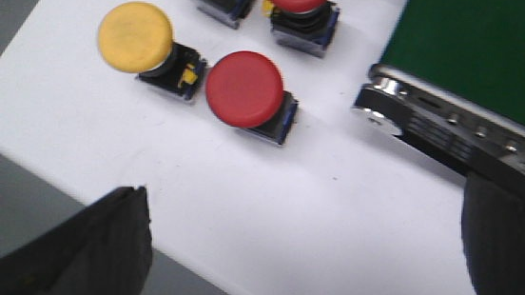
Q1. Does the red button at (243, 88) fit in 5 cm of space side to side? Format: JSON
A1. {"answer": true}

